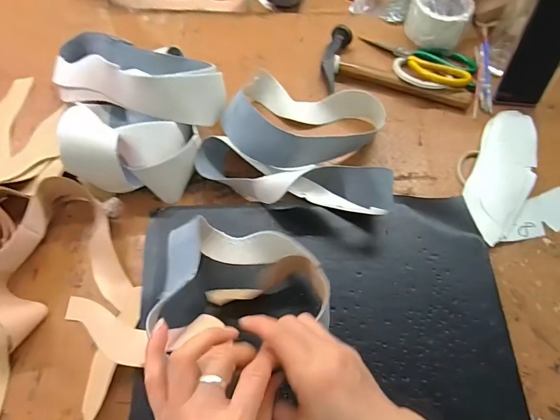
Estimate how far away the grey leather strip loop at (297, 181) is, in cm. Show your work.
Endpoints: (194, 160), (392, 200)
True size: about 25.0 cm
Size in pixels = sqrt((392 - 194)^2 + (200 - 160)^2) = 202 px
Focal length: about 350 px
Depth = focal length * true size / size in pixels = 350 * 25.0 / 202 = 43.3 cm
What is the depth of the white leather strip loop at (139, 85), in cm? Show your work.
Endpoints: (54, 62), (226, 94)
True size: about 24.0 cm
Size in pixels = sqrt((226 - 54)^2 + (94 - 62)^2) = 175 px
Depth = focal length * true size / size in pixels = 350 * 24.0 / 175 = 48.0 cm
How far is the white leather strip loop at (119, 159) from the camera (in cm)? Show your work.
Endpoints: (57, 133), (194, 170)
True size: about 17.3 cm
Size in pixels = sqrt((194 - 57)^2 + (170 - 133)^2) = 142 px
Depth = focal length * true size / size in pixels = 350 * 17.3 / 142 = 42.6 cm
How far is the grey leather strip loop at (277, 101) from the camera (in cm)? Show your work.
Endpoints: (224, 111), (373, 139)
True size: about 20.7 cm
Size in pixels = sqrt((373 - 224)^2 + (139 - 111)^2) = 152 px
Depth = focal length * true size / size in pixels = 350 * 20.7 / 152 = 47.7 cm
